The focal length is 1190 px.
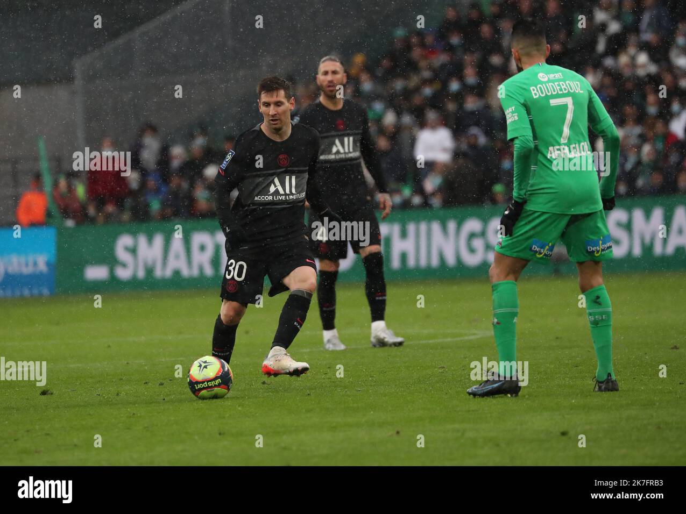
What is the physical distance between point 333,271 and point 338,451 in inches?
219

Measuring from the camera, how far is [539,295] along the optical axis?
15818mm

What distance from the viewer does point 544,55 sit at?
23.9 feet

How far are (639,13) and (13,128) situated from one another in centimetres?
1214

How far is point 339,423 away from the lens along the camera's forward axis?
6.36 metres

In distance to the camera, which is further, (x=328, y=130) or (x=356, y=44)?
(x=356, y=44)

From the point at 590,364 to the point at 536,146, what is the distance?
7.69 ft

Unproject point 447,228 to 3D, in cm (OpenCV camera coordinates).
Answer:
(162, -44, 1833)

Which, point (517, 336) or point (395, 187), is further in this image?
point (395, 187)

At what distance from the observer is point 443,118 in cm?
2071

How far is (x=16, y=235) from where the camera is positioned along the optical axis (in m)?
18.7

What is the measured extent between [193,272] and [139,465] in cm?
1338

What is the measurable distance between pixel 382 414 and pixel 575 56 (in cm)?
1528

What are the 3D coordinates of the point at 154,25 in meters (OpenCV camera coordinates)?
(-3.46, -4.25, 21.77)

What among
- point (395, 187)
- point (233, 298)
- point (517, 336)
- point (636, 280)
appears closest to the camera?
point (233, 298)

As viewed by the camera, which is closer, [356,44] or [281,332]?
[281,332]

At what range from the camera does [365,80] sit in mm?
21938

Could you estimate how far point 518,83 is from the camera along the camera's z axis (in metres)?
7.06

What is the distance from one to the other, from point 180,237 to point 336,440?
1312 centimetres

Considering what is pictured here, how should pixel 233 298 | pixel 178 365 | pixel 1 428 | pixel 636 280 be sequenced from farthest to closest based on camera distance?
pixel 636 280 > pixel 178 365 > pixel 233 298 > pixel 1 428

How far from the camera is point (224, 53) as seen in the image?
854 inches

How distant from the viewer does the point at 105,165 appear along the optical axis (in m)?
20.5

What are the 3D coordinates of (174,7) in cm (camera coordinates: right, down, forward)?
(-322, -476, 2268)
